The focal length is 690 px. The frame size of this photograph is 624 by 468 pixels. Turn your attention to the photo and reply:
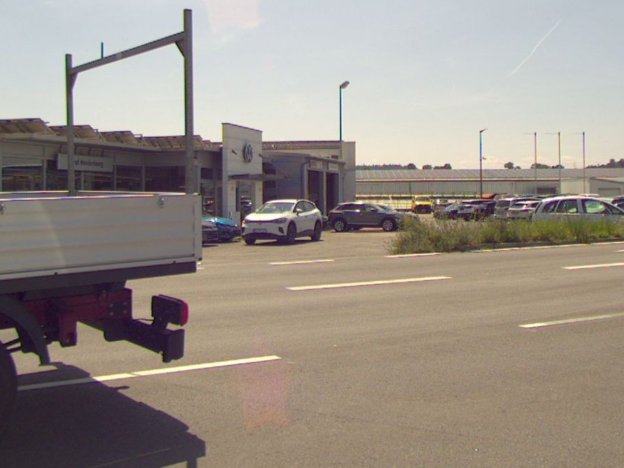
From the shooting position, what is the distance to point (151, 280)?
15.8ft

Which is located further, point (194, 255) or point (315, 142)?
point (315, 142)

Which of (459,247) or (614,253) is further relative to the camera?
(459,247)

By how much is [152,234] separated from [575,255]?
12501mm

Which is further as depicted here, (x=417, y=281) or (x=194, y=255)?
(x=417, y=281)

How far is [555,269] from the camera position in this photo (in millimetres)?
12439

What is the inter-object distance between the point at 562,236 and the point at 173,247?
16.4 metres

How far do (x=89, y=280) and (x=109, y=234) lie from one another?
0.94 ft

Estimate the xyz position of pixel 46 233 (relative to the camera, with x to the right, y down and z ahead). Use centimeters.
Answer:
(-147, 0, 379)

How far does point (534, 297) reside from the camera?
9.47m

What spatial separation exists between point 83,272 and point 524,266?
10.1 meters

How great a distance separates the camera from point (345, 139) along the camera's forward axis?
233 ft

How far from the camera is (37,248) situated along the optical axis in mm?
3785

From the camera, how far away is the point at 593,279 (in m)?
11.1

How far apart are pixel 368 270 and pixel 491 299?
3255 millimetres

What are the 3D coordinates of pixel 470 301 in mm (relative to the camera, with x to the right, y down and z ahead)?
(2000, 798, 9051)

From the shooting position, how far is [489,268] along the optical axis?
12.3 meters

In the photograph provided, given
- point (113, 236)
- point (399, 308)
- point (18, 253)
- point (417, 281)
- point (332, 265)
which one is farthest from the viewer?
point (332, 265)

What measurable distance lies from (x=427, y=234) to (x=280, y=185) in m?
26.7

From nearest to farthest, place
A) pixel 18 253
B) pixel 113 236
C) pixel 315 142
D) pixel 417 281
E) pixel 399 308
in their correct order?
pixel 18 253, pixel 113 236, pixel 399 308, pixel 417 281, pixel 315 142

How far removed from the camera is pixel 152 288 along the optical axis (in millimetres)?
4837

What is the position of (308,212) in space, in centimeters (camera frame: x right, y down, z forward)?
(-16, -81, 2756)

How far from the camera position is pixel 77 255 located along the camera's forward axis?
3959mm
